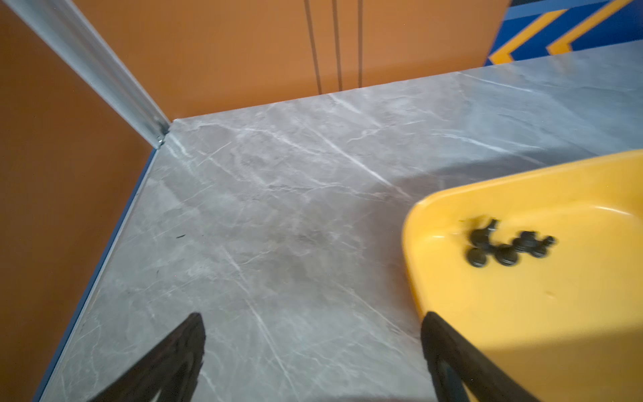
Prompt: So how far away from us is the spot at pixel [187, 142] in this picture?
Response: I'd say 40.0 centimeters.

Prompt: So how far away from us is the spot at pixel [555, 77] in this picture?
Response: I'd say 32.3 centimeters.

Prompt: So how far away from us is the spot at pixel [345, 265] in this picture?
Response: I'd say 24.4 centimeters.

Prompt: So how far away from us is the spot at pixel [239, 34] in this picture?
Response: I'd say 34.2 centimeters.

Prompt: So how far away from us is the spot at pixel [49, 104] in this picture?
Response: I'd say 30.9 centimeters.

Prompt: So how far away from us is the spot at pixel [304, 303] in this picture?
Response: I'd say 23.2 centimeters.

